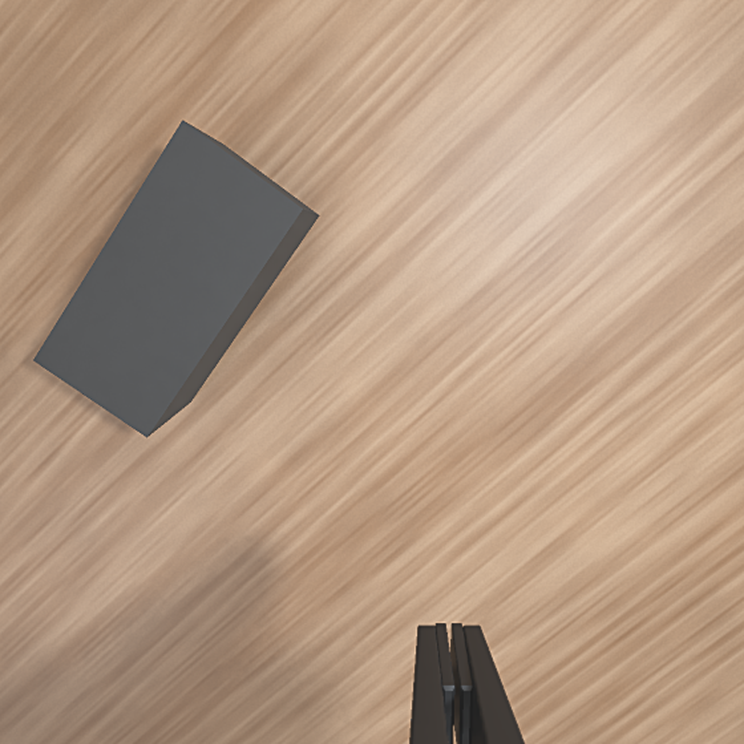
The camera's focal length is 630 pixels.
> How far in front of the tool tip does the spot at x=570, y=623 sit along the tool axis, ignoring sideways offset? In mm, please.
124 mm from the fingertips.
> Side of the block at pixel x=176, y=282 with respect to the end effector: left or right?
Pretty sure it's left.
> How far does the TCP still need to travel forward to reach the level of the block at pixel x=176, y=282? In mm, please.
Estimated 90 mm.
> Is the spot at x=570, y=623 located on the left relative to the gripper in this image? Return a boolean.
false
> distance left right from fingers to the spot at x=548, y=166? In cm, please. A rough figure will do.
Maybe 4 cm right.
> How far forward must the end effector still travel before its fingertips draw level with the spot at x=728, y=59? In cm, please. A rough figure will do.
The spot at x=728, y=59 is 14 cm ahead.
